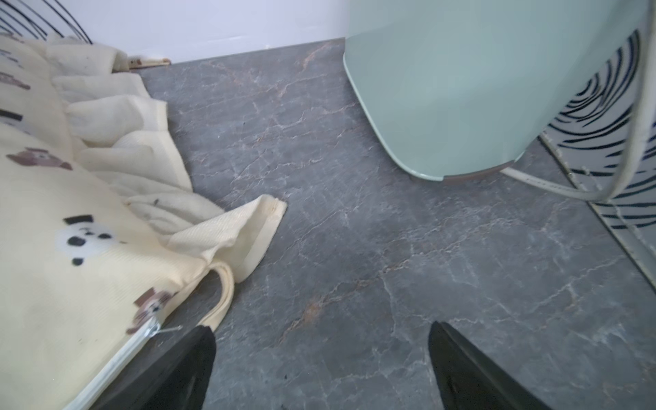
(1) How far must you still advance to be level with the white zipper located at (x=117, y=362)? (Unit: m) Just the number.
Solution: 0.015
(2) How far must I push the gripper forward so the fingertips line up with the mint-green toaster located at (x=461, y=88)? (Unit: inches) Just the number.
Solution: 3.8
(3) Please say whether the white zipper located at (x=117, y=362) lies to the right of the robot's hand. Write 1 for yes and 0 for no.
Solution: 0
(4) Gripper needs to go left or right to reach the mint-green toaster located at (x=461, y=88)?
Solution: right
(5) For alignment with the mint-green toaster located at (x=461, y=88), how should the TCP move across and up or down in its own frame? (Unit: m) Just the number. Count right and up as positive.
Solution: [0.086, 0.084]
